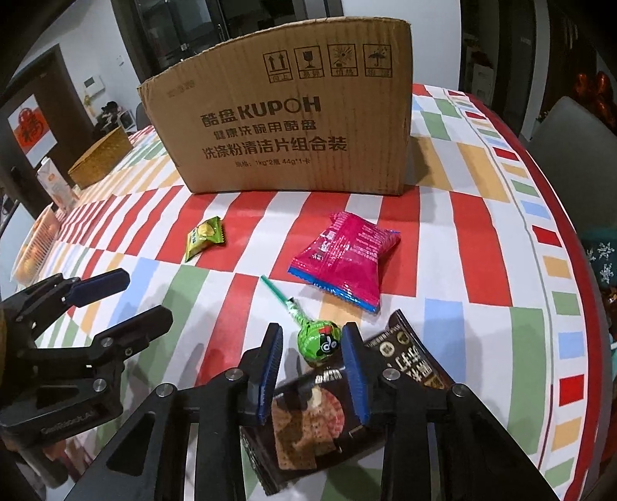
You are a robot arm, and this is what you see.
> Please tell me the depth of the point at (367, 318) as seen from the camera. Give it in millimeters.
approximately 145 mm
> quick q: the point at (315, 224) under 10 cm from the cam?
no
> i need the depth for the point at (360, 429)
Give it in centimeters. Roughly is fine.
approximately 10 cm
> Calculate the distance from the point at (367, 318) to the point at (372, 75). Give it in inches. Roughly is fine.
approximately 6 in
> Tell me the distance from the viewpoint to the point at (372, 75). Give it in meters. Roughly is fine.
approximately 0.11 m
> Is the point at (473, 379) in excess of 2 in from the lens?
yes
